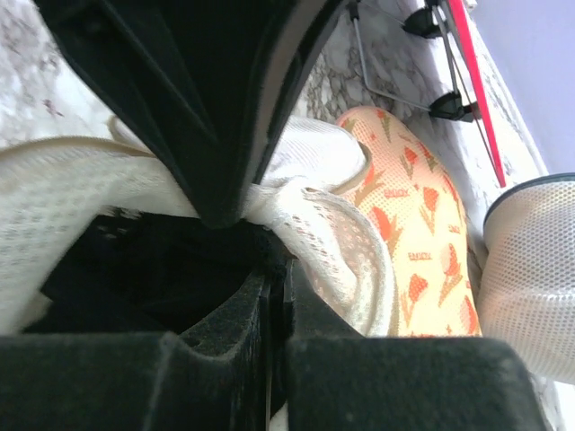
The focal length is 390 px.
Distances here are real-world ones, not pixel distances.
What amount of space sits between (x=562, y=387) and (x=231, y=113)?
48.6cm

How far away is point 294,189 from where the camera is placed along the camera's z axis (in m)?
0.148

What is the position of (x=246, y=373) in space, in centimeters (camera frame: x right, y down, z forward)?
(-0.6, 2.5, 6.1)

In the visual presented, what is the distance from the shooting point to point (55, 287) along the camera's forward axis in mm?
133

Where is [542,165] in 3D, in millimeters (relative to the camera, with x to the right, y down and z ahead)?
(403, -79, 601)

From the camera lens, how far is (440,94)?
0.519 meters

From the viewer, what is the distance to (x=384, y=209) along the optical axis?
0.302m

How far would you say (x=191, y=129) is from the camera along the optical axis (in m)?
0.117

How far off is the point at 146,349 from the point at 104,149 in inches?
4.45

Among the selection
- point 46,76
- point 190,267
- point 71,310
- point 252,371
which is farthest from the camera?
point 46,76

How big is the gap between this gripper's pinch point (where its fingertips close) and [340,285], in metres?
0.024

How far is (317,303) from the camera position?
3.83 inches

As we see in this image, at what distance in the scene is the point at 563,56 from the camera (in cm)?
58.6

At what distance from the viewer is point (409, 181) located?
0.318m

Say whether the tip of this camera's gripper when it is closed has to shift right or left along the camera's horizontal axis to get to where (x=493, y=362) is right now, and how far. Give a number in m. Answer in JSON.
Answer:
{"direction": "right", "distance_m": 0.020}

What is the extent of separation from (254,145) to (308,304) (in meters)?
0.048

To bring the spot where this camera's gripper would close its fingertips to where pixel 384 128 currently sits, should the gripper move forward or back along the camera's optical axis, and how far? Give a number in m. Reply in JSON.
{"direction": "forward", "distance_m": 0.186}

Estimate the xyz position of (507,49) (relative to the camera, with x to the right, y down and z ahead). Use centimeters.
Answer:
(38.2, -28.8, 66.2)

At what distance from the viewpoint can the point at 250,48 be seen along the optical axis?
0.304 ft

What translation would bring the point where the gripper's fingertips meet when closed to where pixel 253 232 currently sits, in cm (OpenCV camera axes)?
(-1.0, -1.3, 0.4)

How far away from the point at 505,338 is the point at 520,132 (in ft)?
1.363

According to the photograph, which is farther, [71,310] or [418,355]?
[71,310]

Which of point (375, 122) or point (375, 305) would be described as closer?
point (375, 305)

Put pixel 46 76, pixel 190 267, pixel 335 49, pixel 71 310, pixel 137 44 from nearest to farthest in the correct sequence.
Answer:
pixel 137 44 < pixel 71 310 < pixel 190 267 < pixel 46 76 < pixel 335 49

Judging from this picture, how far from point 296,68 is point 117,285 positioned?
0.362 feet

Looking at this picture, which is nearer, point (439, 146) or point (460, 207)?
point (460, 207)

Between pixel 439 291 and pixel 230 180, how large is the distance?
0.745ft
